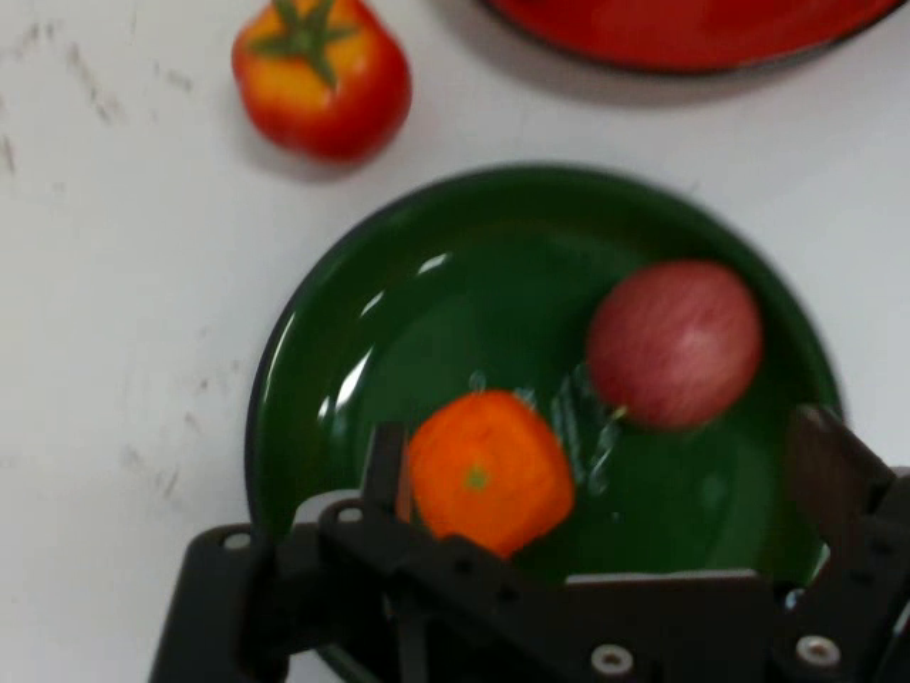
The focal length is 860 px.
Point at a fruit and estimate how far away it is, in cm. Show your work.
Pixel: (674, 337)
Edges: (586, 345), (761, 345)
Size in the image = 761 − 586 = 175 px
Physical size ≈ 5.9 cm
Distance = focal length × physical size ÷ size in the image = 860 × 5.9 ÷ 175 = 29.0 cm
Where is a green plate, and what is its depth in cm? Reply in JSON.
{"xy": [472, 283], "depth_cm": 35.3}
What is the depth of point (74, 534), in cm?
35.8
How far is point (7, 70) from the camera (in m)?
0.412
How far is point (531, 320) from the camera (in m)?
0.349
